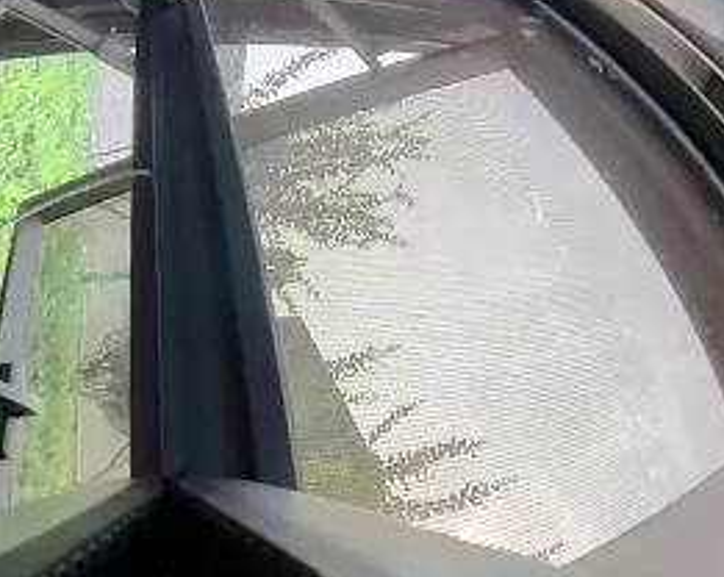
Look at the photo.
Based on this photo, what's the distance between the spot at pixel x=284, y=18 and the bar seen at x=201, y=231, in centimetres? Best guess: 44.0 cm.
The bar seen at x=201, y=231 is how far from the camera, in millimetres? I'd say 130 mm.
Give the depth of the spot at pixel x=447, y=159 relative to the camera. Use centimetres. I'd estimate 52.0 cm.
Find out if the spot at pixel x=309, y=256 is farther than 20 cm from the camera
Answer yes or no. yes
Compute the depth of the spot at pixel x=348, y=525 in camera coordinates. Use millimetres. 87 mm, roughly.
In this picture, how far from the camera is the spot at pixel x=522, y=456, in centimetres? About 37.5 cm from the camera.
